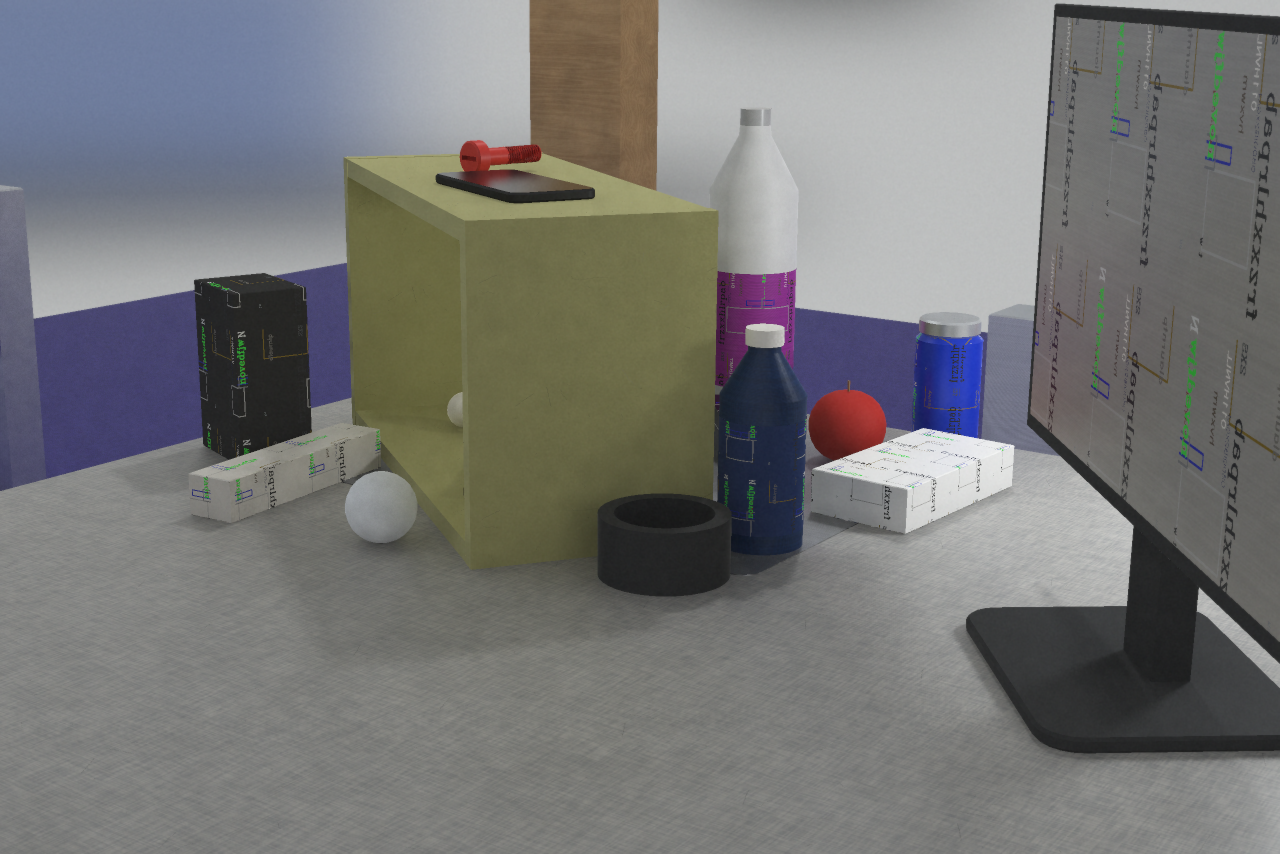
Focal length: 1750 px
Q1. distance camera the box seen at 911,480
Report lengths in feet. Round it. Number only.
A1. 5

Q2. Find the difference in distance from the camera, the spot at pixel 586,73 versus the spot at pixel 603,254. Report lengths in feet. Round it. Number only.
A2. 6

Q3. What is the Euclidean distance between the box seen at 911,480 and the spot at pixel 138,777 in feet? Round it. Number only.
A3. 2

